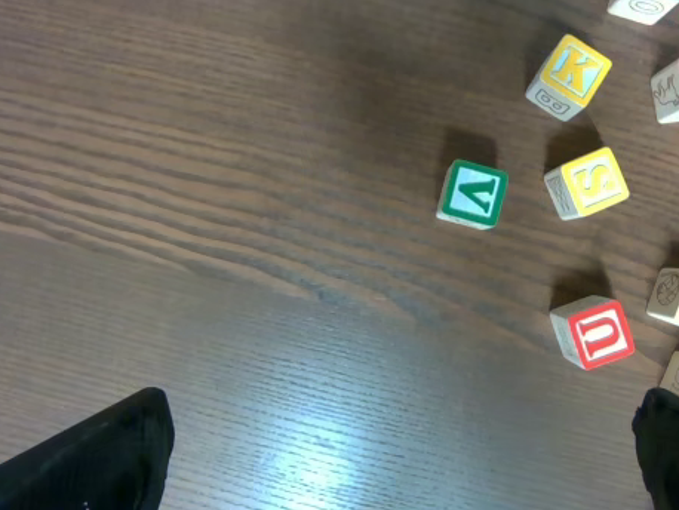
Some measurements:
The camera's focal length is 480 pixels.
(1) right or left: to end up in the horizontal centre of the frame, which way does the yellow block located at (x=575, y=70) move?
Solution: left
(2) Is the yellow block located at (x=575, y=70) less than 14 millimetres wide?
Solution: no
